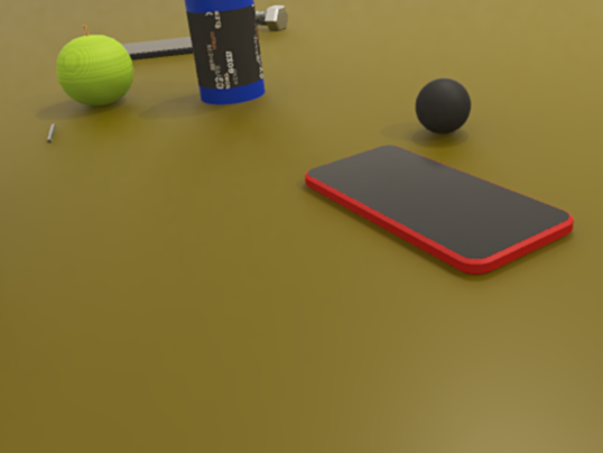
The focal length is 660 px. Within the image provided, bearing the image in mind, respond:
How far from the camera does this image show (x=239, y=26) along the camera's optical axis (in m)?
0.58

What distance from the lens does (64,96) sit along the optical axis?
686 millimetres

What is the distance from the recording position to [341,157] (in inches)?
17.99

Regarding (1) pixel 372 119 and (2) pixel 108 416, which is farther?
(1) pixel 372 119

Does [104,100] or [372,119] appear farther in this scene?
[104,100]

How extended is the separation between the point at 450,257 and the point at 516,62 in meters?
0.40

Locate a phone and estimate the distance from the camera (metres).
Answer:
(441, 207), 0.354 metres

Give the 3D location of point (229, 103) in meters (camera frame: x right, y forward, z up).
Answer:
(-0.066, 0.602, 0.112)

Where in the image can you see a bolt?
[272, 18]

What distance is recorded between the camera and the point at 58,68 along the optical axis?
612 millimetres

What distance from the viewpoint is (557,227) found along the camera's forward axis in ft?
1.06

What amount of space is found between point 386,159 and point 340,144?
0.216ft

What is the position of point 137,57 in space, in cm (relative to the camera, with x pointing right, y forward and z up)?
(-20.4, 81.9, 21.0)

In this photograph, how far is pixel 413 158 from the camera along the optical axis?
1.379ft

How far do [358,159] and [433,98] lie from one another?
0.253 ft

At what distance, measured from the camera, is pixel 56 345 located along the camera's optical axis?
0.950 feet

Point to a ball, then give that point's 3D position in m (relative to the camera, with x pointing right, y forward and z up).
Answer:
(443, 105), at (0.098, 0.454, 0.084)

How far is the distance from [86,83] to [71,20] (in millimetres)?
669

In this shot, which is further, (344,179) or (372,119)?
(372,119)

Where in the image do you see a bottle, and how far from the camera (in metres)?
(223, 28), 0.572 metres

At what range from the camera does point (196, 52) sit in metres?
0.59
